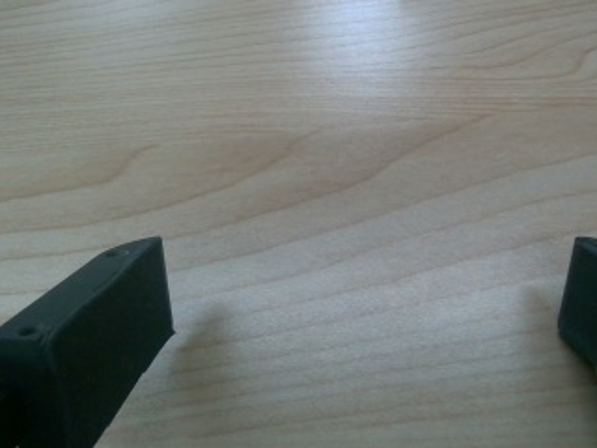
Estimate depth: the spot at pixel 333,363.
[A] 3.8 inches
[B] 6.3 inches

A

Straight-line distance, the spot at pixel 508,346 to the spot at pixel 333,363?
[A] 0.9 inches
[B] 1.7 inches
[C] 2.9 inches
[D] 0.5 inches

B

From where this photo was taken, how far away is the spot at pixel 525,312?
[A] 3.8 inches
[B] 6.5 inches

A

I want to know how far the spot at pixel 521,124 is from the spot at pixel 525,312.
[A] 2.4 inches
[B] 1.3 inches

A

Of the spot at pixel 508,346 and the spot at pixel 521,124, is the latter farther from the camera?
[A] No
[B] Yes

B

